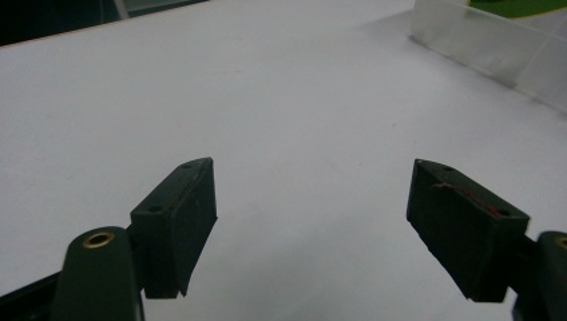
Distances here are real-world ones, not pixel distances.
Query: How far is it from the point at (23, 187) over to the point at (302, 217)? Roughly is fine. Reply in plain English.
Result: The 3D distance between the point at (23, 187) and the point at (302, 217) comes to 18 cm.
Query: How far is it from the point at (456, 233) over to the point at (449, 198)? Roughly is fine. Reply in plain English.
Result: The 3D distance between the point at (456, 233) and the point at (449, 198) comes to 1 cm.
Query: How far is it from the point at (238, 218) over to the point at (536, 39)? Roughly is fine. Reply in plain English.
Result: The 3D distance between the point at (238, 218) and the point at (536, 39) comes to 28 cm.
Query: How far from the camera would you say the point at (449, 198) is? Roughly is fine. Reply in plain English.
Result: Along the camera's viewing axis, the point at (449, 198) is 8 cm out.
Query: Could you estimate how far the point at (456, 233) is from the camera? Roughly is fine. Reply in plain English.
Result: The depth at the point at (456, 233) is 8 cm.
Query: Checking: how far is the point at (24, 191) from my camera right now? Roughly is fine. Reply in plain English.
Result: From the viewpoint of this photo, the point at (24, 191) is 19 cm away.
